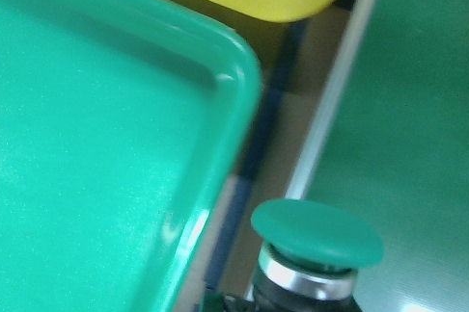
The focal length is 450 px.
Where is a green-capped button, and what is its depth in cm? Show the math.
Position in the image: (314, 232)
Edges: (250, 220), (382, 246)
Apparent span = √((382 - 250)² + (246 - 220)²) = 135 px
Physical span ≈ 4.0 cm
Depth = focal length × physical span / apparent span = 450 × 4.0 / 135 = 13.3 cm
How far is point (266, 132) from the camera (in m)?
0.245
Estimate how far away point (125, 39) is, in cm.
22.9
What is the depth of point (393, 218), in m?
0.183
